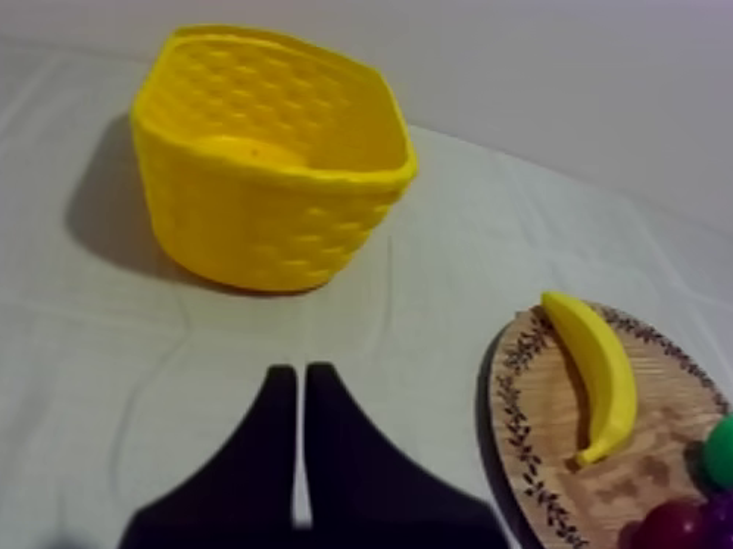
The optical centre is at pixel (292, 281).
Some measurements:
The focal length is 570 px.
Suppose the camera sits at the origin with axes x right, y down, z forward. Where, in cm, is the banana?
Answer: [24.0, 4.7, 41.4]
